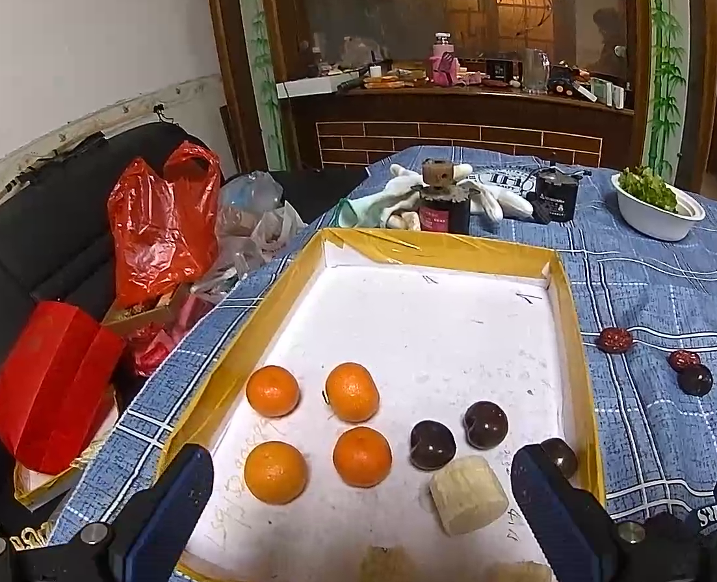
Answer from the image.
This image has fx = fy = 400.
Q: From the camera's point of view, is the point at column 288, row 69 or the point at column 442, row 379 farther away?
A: point at column 288, row 69
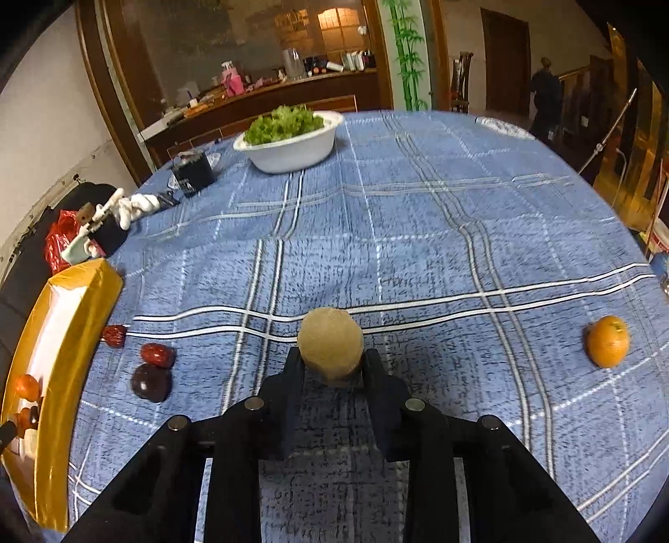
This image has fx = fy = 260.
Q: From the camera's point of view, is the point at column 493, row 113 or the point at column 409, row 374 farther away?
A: point at column 493, row 113
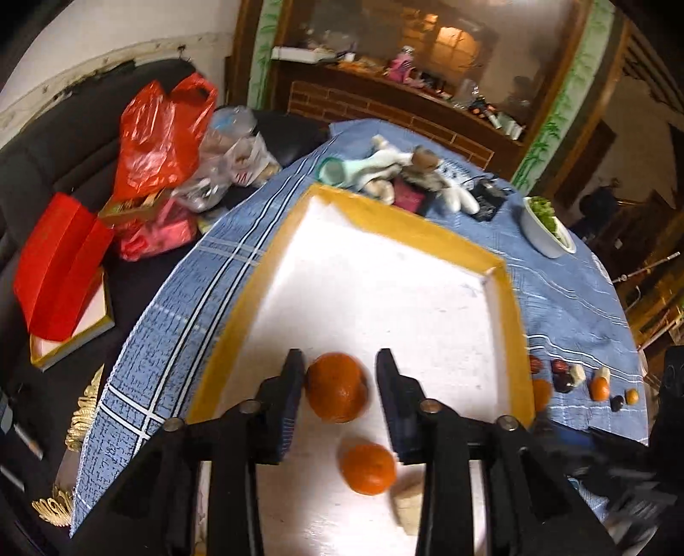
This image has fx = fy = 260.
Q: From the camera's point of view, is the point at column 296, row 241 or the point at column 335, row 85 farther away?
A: point at column 335, row 85
